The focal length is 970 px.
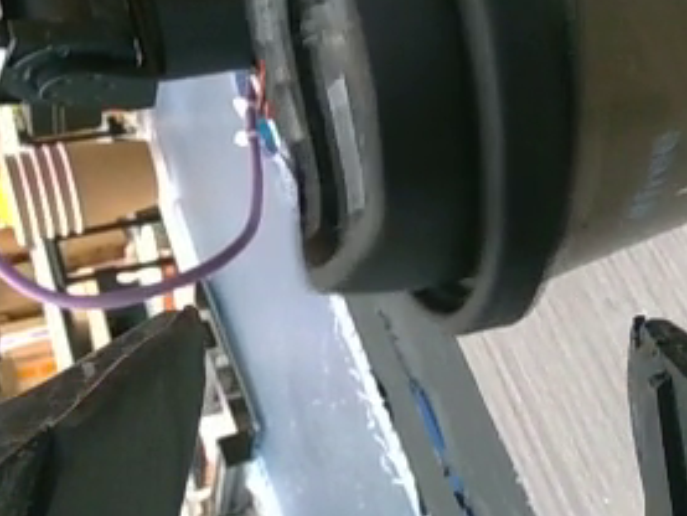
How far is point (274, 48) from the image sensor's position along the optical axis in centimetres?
16.5

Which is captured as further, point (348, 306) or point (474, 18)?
point (348, 306)

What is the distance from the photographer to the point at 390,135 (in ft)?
0.391

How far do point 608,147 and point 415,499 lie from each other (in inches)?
15.04

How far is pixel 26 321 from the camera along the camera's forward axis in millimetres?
3687

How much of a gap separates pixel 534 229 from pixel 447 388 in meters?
0.307

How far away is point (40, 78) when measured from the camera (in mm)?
460

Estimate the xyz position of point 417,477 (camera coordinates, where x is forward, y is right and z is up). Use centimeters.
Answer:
(47.1, 3.6, -10.5)

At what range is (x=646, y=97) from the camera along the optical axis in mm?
122

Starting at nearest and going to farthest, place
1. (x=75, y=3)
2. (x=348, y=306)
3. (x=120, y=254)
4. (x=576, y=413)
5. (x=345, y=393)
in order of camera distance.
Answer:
(x=576, y=413)
(x=75, y=3)
(x=348, y=306)
(x=345, y=393)
(x=120, y=254)

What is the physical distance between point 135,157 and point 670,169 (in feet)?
2.822

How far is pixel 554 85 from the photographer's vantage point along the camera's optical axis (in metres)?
0.114

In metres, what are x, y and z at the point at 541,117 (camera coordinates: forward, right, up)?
(0.115, 0.024, 0.017)

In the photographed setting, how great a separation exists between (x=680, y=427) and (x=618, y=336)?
0.174 metres

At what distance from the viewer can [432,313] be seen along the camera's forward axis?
0.149 meters

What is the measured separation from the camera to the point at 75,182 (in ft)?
2.990

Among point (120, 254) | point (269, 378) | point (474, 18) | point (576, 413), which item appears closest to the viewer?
point (474, 18)

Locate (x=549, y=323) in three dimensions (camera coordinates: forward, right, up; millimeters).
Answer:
(322, 69, -22)

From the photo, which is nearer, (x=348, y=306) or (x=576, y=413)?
(x=576, y=413)

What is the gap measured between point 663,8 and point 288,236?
19.02 inches

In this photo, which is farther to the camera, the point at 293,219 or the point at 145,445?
the point at 293,219

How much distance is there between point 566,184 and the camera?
0.396ft
